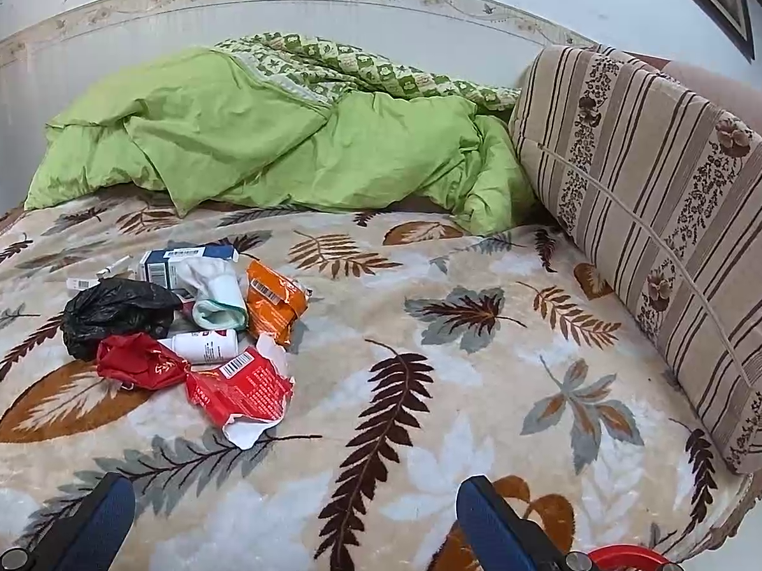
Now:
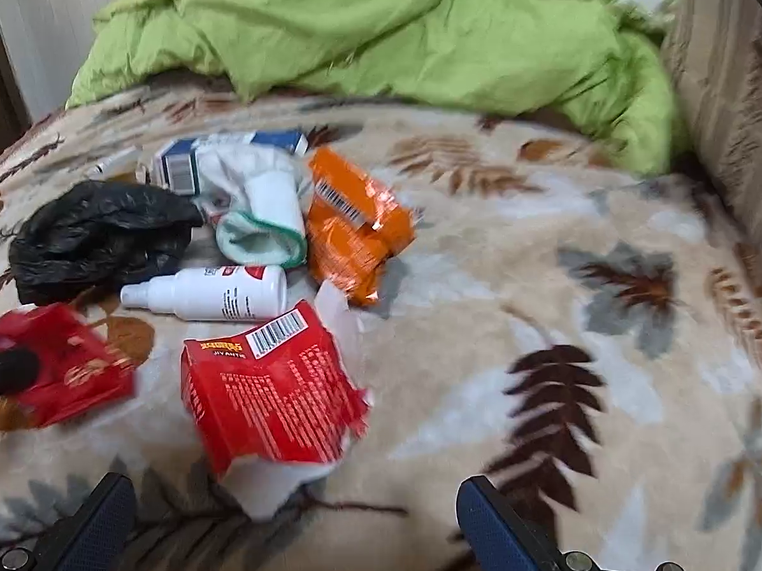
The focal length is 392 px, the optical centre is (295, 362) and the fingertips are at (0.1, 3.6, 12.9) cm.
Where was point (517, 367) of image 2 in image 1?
[375, 368]
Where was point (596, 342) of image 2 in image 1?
[428, 349]
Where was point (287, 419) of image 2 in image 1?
[251, 403]
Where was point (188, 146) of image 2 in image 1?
[161, 257]
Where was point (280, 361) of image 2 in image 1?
[241, 377]
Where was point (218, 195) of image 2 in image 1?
[187, 289]
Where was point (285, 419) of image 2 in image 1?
[250, 403]
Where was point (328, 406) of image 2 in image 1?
[272, 393]
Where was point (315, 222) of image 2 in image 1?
[251, 303]
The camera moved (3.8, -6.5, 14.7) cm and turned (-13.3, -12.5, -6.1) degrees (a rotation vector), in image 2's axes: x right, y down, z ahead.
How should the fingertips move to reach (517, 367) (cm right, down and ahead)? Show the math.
Match in image 1: (375, 368)
Lens distortion: significant, but it mostly cancels in the depth
With the camera's turn undone = (375, 368) rotated by (13.3, 12.5, 6.1) degrees = (477, 287)
Parallax in y = 287 - 367 = -80 px
Pixels from centre = 287 - 362 = -75 px
Depth = (focal length * move down - pixels from centre * move ahead) / parallax = (392 * (-6.5) - (-75) * 14.7) / (-80) = (-2548 - (-1102.5)) / (-80) = -1445.5 / (-80) = 18.1 cm
Right of the camera ~ 11.6 cm
Down from the camera ~ 0.3 cm
Offset = (right, down, depth) - fingertips = (11.6, 0.3, 18.1) - (0.1, 3.6, 12.9) = (11.5, -3.3, 5.2) cm
Between the fingers? no
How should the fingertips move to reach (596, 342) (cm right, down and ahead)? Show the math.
Match in image 1: (428, 349)
Lens distortion: too large to triangulate
Depth ~ 18.3 cm
Right of the camera ~ 17.9 cm
Down from the camera ~ -1.2 cm
Offset = (right, down, depth) - fingertips = (17.9, -1.2, 18.3) - (0.1, 3.6, 12.9) = (17.8, -4.8, 5.4) cm
Between the fingers? no
